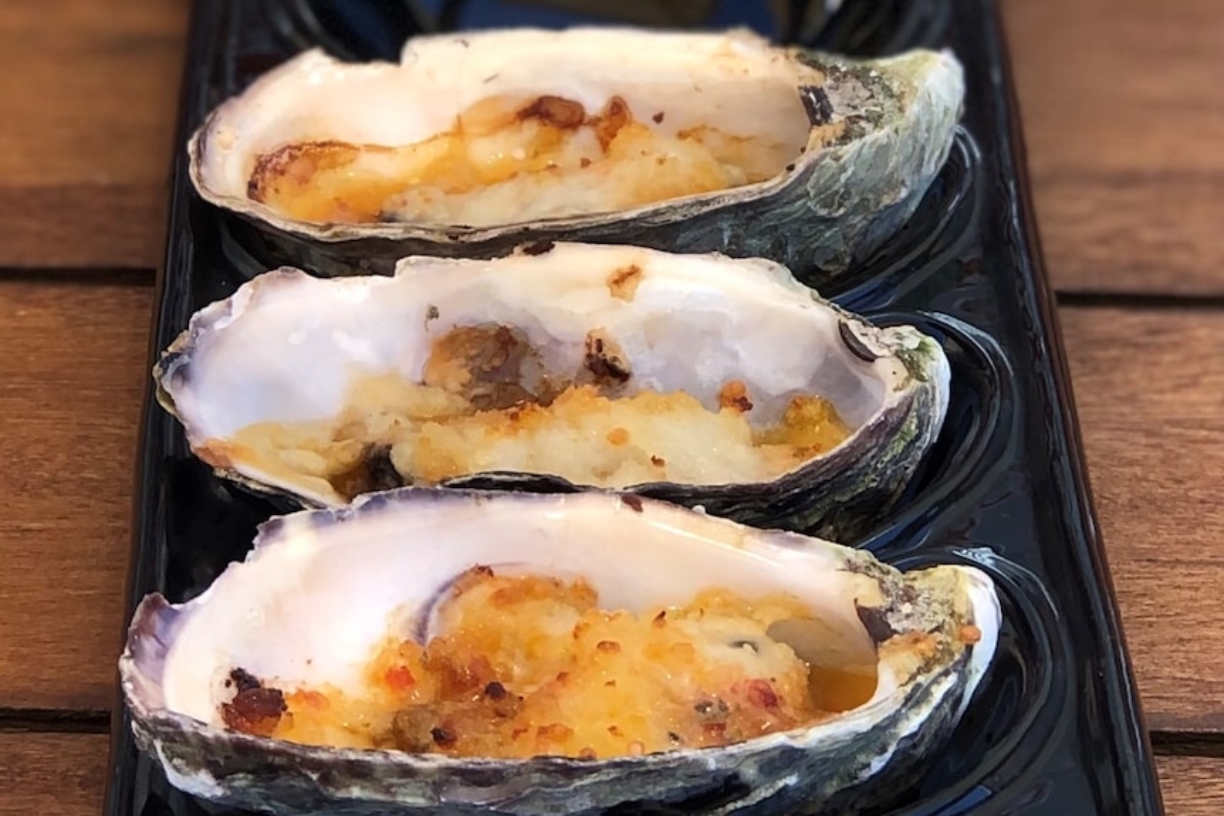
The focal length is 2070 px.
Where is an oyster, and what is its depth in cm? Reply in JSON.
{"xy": [563, 386], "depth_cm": 25.1}
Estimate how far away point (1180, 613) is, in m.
0.248
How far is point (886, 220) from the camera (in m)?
0.263
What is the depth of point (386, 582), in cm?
22.7
